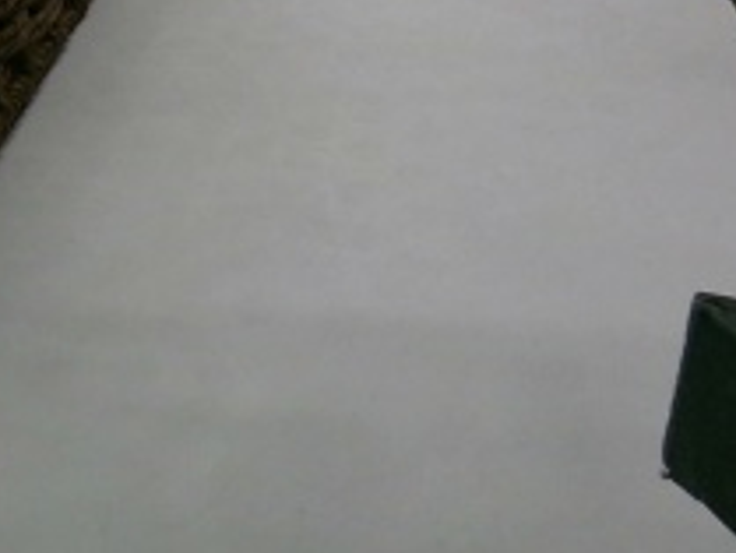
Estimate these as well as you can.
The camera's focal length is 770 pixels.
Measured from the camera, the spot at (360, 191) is 23.9 cm away.
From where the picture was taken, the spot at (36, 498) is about 15.6 cm away.
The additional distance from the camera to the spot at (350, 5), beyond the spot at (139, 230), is 11.4 cm.
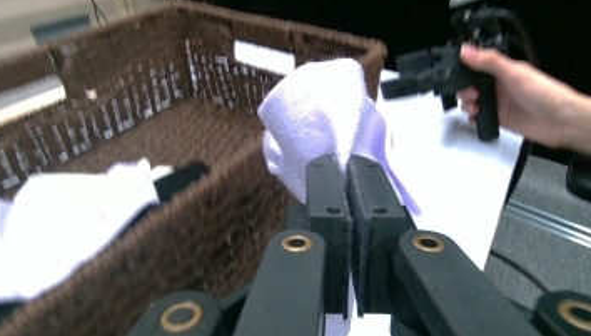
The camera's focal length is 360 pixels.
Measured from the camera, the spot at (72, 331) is 13.5 cm away.
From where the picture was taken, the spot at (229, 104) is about 45.0 cm away.
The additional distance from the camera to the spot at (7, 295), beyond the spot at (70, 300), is 9.5 cm.
